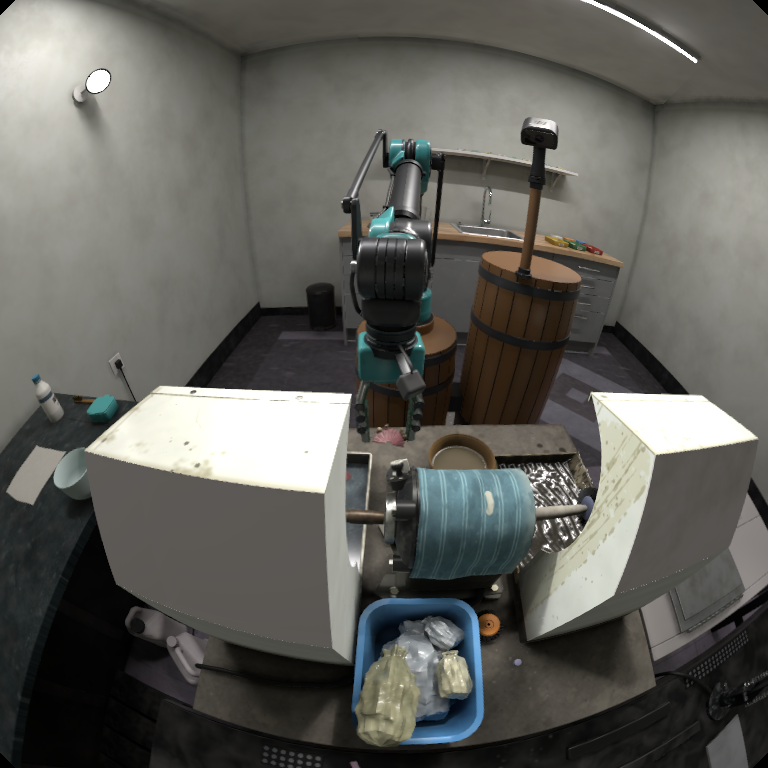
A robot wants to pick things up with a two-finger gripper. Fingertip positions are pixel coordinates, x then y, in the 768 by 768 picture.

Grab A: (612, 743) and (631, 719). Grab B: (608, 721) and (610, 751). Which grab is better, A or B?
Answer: B

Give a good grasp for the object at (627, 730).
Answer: [[620, 719], [623, 744]]

